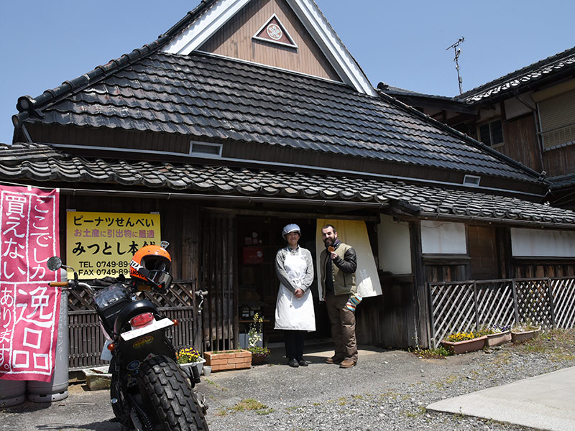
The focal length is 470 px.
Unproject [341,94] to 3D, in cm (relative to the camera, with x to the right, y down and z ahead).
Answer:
(146, -330, 1274)

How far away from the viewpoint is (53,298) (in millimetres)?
5312

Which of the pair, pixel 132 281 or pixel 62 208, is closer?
pixel 132 281

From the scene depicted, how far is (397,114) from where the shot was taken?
13.1 metres

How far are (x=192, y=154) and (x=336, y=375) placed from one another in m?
4.54

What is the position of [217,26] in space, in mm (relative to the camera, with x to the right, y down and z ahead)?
(-1666, -4503, 11125)

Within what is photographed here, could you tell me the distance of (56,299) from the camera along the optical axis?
5.32m

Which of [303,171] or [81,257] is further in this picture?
[303,171]

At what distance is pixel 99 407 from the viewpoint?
5016 mm

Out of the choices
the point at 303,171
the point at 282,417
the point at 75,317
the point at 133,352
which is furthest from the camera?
the point at 303,171

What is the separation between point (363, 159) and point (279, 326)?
14.8ft

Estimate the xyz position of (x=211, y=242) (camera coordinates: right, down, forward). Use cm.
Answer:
(-123, 44, 757)

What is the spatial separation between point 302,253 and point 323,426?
3.30 m

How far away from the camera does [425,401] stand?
5.10m

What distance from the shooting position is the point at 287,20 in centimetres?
1248

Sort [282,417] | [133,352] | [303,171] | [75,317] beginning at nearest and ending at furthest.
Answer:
1. [133,352]
2. [282,417]
3. [75,317]
4. [303,171]

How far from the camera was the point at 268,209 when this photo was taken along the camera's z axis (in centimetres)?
831

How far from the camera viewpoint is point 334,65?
13164mm

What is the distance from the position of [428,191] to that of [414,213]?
2479mm

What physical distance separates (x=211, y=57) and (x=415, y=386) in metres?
8.67

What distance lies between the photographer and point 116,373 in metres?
3.53

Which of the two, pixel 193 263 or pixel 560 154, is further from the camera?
pixel 560 154

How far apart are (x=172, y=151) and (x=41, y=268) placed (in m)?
3.47
